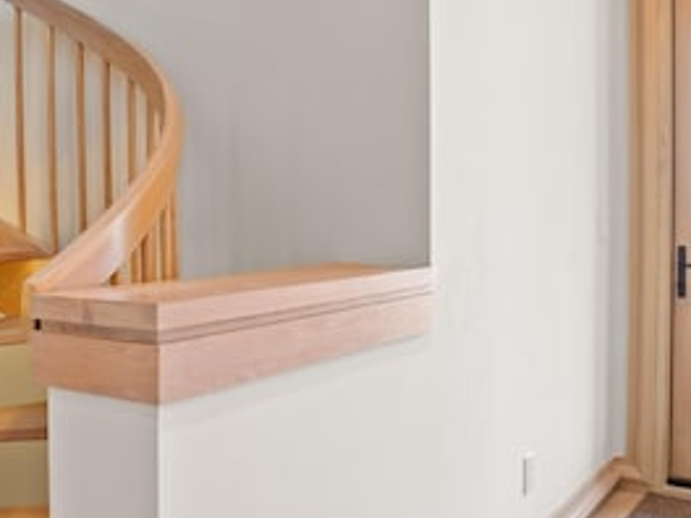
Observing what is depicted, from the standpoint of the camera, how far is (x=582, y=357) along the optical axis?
11.1 feet

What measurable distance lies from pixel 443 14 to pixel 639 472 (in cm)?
222

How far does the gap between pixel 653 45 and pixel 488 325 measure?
1.60 m

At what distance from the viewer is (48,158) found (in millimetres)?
2835

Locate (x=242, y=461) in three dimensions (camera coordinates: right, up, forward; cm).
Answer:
(-18, -34, 156)

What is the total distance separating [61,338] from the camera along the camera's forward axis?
4.72 ft

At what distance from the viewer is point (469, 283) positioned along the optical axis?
2.44m

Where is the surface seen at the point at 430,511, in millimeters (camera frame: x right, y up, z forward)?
(184, -584, 2221)

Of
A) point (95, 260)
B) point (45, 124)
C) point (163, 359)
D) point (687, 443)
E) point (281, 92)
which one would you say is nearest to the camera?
point (163, 359)

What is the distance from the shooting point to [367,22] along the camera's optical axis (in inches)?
86.8

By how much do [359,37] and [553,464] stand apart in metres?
1.61

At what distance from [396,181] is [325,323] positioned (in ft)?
1.82

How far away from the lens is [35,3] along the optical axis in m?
2.61

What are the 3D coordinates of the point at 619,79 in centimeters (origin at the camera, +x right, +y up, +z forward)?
(103, 70, 364)

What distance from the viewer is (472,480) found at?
8.08 ft

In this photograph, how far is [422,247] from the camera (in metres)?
2.18

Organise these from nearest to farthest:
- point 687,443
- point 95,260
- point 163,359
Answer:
point 163,359, point 95,260, point 687,443

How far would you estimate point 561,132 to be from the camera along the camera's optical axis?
10.2ft

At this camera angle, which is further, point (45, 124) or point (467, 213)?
point (45, 124)

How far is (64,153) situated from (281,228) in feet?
3.12

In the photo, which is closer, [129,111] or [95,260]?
[95,260]

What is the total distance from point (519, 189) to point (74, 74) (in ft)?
4.72

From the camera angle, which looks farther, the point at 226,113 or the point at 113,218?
the point at 226,113
